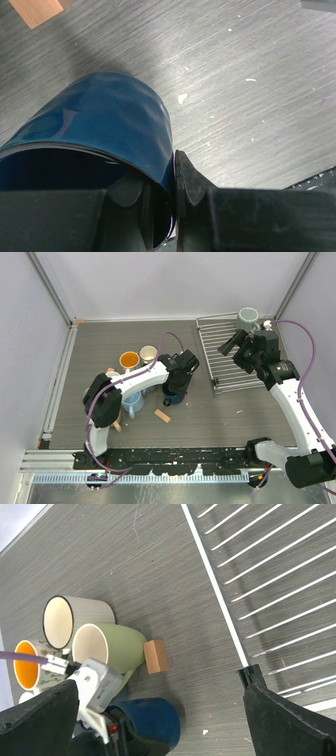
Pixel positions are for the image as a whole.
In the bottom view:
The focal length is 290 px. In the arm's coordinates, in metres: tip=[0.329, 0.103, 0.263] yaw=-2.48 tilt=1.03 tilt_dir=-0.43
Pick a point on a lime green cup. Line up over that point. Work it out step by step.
Lime green cup: pixel (115, 647)
Where the gripper would land: (286, 665)
Offset right in the picture ≈ -0.207 m
Offset up in the picture ≈ 0.023 m
Picture right, in the arm's axes = (cos(yaw), sin(yaw)) = (cos(-2.48), sin(-2.48)) = (-0.789, -0.614)
Picture up, in the arm's axes = (-sin(yaw), cos(yaw)) = (0.614, -0.789)
Move = offset right * picture right + offset up * picture up = -0.207 * (-0.789, -0.614) + 0.023 * (0.614, -0.789) = (0.177, 0.109) m
New position = tip + move = (0.329, 0.103) + (0.177, 0.109) = (0.506, 0.212) m
Length of the move = sqrt(0.177^2 + 0.109^2) = 0.208 m
Lined up already (within 0.02 m)? 0.208 >= 0.02, so no
